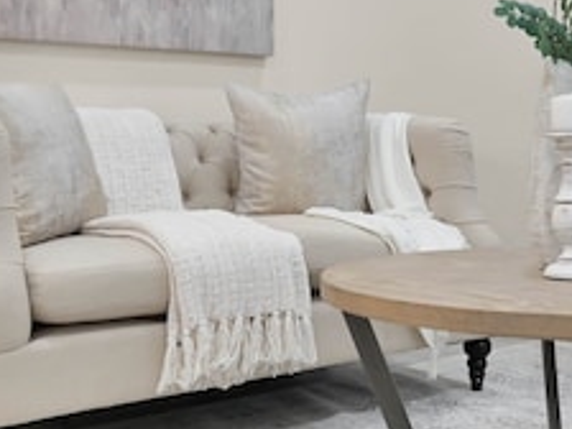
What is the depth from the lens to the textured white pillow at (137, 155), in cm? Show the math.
Opposite edges: (119, 107), (143, 212)
Actual size parallel to the image plane ≈ 30.4 cm
Apparent size = √((143 − 119)² + (212 − 107)²) = 108 px
Focal length ≈ 970 px
Distance from the camera = focal length × actual size ÷ apparent size = 970 × 30.4 ÷ 108 = 273.0 cm
